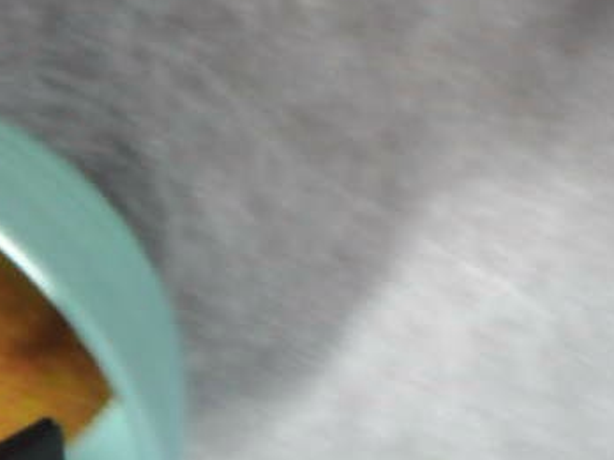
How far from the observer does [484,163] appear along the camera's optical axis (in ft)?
0.47

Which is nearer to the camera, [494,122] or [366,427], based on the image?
[494,122]

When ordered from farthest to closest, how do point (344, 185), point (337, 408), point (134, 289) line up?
point (337, 408) → point (344, 185) → point (134, 289)

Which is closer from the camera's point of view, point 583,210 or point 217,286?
point 583,210

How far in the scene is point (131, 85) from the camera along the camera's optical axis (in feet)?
0.50

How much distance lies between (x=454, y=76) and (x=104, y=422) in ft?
0.33

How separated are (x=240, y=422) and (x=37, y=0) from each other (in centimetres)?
9.7

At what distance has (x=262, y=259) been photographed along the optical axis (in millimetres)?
162

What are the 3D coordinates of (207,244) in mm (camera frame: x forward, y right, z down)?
(162, -20, 3)

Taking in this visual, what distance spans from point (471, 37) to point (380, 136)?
0.078 feet

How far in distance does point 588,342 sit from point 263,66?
8.3 cm

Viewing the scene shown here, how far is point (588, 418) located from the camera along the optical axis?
163mm

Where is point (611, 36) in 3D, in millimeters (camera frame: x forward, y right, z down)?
(132, 51, -32)

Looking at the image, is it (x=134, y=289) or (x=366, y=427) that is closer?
(x=134, y=289)

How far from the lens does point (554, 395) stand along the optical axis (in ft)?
0.53

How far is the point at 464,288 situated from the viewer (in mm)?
156

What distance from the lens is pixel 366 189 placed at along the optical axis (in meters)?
0.15

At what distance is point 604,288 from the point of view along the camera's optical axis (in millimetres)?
150

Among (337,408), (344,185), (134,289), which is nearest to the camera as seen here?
(134,289)

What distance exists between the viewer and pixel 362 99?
0.14 metres

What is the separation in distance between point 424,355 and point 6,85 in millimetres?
98

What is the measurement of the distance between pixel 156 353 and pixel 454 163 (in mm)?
63

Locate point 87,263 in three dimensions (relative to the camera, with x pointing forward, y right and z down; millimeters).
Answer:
(114, -31, 5)
